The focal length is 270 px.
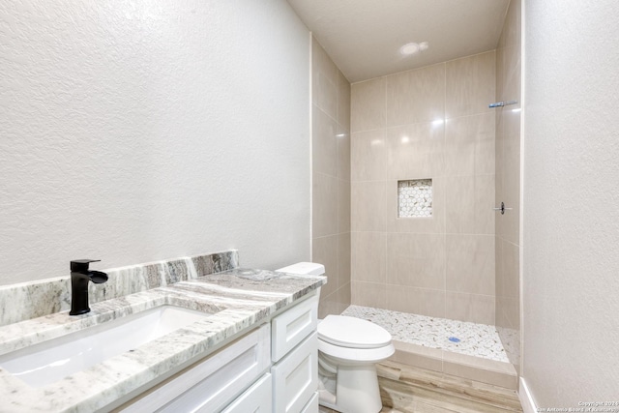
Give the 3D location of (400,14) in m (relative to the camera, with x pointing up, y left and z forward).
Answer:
(1.37, -0.65, 1.96)

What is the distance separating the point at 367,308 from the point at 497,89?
7.68ft

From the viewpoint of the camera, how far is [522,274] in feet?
5.14

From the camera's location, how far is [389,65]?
8.65ft

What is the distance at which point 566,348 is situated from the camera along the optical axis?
38.4 inches

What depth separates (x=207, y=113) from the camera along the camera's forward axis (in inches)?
49.0

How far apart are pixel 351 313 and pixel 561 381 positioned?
6.04 feet

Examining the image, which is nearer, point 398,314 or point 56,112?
point 56,112

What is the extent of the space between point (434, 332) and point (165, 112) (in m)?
2.49

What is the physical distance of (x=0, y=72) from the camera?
0.67 meters

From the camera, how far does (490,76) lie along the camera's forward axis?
7.97 feet

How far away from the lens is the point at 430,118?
264 centimetres

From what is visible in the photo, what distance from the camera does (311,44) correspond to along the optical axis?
219cm

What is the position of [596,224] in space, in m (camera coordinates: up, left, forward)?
(-0.05, -0.82, 0.79)

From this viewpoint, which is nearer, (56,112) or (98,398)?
(98,398)

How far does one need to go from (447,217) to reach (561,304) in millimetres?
1620

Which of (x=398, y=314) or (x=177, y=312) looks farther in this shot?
(x=398, y=314)

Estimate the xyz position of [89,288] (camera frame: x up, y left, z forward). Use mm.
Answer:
(-245, 656, 818)

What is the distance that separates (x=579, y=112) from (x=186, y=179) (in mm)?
1421

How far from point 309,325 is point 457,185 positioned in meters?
2.11

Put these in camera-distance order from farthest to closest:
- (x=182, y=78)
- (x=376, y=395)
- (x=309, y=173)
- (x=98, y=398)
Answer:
(x=309, y=173)
(x=376, y=395)
(x=182, y=78)
(x=98, y=398)

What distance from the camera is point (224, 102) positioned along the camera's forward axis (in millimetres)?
1340

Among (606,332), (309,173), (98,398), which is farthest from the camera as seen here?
(309,173)
